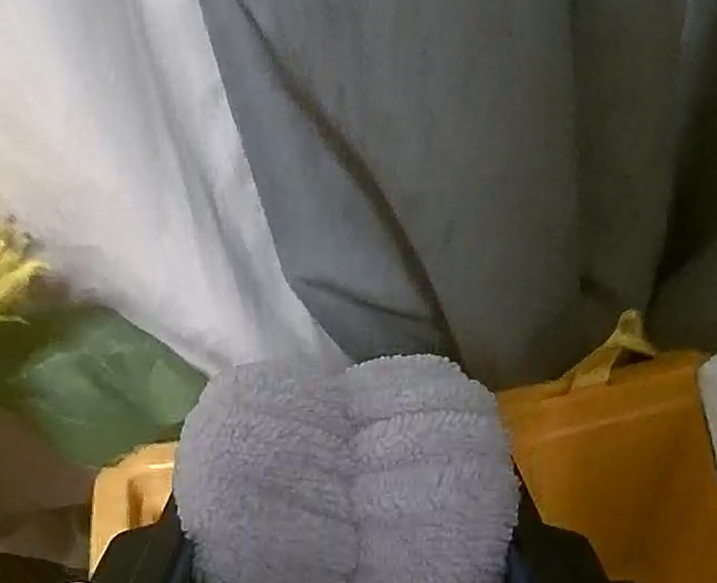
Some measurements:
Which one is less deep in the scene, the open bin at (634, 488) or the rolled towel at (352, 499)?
rolled towel
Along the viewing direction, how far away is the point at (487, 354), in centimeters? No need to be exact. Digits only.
32
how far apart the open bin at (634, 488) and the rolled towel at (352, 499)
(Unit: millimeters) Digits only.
273
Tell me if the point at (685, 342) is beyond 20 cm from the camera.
Yes.
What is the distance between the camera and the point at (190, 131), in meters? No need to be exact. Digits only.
0.29
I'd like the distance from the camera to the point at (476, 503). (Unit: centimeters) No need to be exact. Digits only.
9
